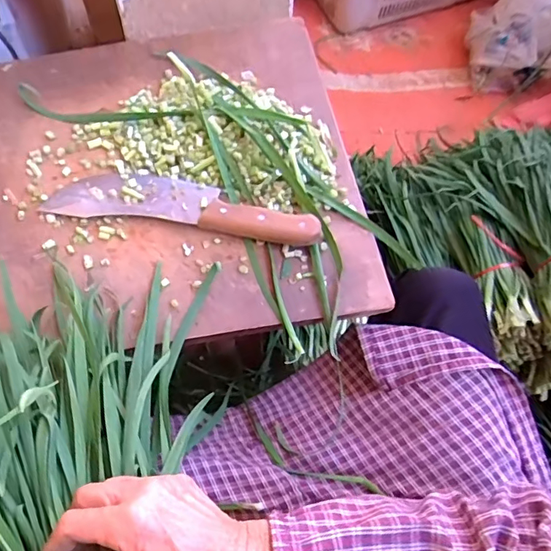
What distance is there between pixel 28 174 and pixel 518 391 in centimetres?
55.9

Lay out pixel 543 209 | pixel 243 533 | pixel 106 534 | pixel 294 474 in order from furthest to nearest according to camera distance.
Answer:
pixel 543 209 > pixel 294 474 > pixel 243 533 > pixel 106 534

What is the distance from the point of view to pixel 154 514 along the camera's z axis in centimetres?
25.2

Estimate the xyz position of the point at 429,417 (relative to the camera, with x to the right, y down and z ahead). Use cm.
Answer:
(14.1, 13.4, 42.4)

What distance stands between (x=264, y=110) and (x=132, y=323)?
0.281m

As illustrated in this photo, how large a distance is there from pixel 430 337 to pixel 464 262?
13.07 inches

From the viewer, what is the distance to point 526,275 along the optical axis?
0.672 metres

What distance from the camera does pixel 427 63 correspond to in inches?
47.18

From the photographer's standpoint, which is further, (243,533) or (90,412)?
(90,412)

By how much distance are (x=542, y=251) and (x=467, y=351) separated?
12.20 inches

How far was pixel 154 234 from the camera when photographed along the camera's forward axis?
0.490 meters

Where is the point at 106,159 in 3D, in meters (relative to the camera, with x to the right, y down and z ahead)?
(-0.196, -0.129, 0.537)

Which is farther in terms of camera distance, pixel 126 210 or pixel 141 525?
pixel 126 210

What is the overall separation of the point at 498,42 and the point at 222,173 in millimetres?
801

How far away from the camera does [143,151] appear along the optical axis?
1.751 ft

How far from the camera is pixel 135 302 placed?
44.8 cm

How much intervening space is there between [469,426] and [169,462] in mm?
268

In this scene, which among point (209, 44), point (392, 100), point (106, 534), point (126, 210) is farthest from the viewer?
point (392, 100)

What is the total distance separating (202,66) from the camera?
1.955 feet

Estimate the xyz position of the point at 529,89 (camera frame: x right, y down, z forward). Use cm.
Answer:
(54.3, -39.0, 112.5)

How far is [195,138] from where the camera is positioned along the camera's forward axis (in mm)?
532

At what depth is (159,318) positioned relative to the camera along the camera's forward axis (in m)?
0.435

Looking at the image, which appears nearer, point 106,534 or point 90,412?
point 106,534
